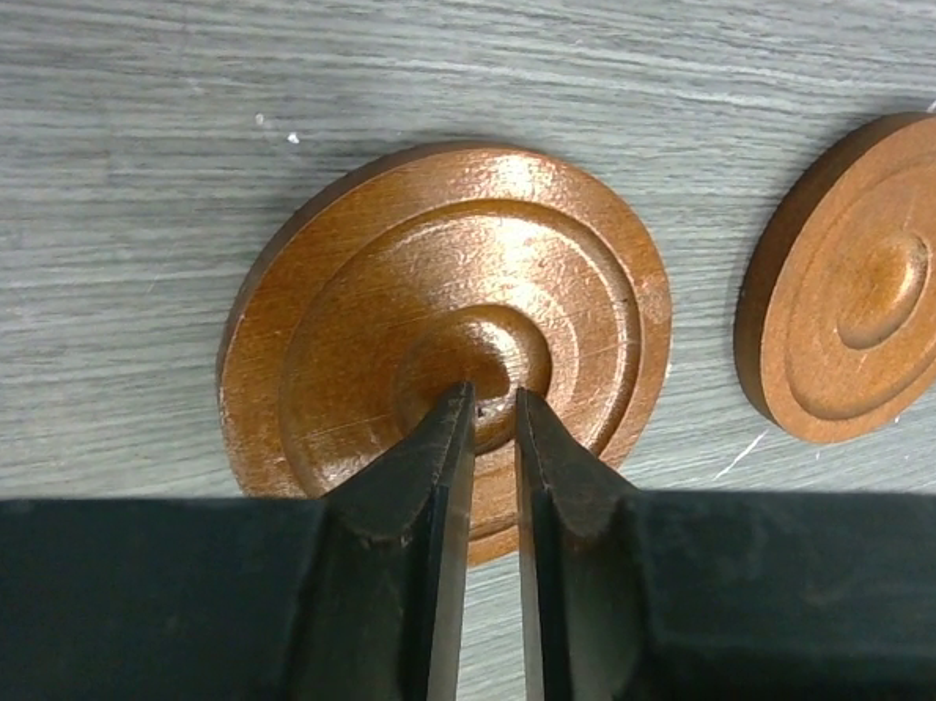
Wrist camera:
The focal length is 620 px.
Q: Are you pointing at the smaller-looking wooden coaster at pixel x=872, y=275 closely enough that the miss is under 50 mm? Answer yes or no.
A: no
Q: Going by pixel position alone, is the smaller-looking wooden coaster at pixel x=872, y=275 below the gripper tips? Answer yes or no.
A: No.
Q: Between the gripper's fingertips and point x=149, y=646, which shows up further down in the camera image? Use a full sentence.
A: In the camera image, point x=149, y=646 appears further down.
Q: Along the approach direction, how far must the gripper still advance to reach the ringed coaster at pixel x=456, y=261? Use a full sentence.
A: Counting only the direction the gripper points, the ringed coaster at pixel x=456, y=261 is ahead of the jaw tips by 12 mm.
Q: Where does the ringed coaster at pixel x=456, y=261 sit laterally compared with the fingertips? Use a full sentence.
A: Laterally, the ringed coaster at pixel x=456, y=261 lies away from the gripper tips by 7 mm left.
